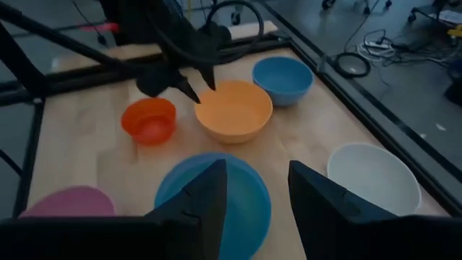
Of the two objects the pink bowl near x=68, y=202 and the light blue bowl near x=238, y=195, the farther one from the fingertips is the pink bowl.
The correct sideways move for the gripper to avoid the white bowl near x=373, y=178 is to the left.
